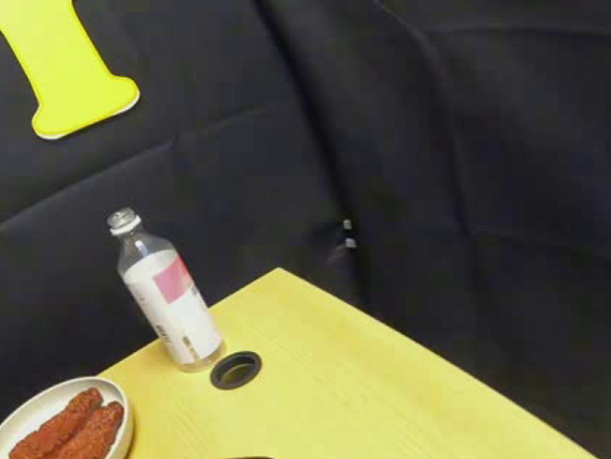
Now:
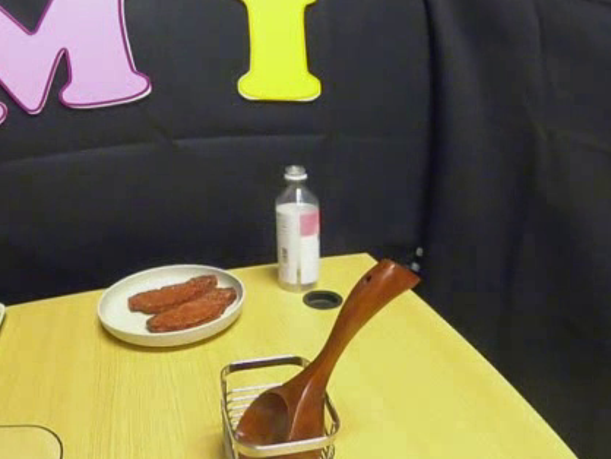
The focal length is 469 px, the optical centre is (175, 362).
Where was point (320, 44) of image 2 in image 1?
[111, 36]
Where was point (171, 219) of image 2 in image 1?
[33, 320]
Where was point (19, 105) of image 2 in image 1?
out of view
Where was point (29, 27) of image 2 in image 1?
out of view
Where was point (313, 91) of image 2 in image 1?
[129, 94]
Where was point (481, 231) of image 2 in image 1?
[408, 181]
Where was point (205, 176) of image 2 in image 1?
[44, 254]
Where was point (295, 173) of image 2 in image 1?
[123, 221]
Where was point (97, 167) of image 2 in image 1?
out of view
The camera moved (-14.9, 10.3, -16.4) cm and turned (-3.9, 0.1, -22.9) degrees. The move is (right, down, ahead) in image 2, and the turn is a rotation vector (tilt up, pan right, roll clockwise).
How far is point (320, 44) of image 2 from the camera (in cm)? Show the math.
Same point in image 1: (111, 36)
Lens distortion: too large to triangulate
Depth ≈ 65.3 cm
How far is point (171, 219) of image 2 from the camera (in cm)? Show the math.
Same point in image 1: (33, 320)
Lens distortion: too large to triangulate
Depth ≈ 81.4 cm
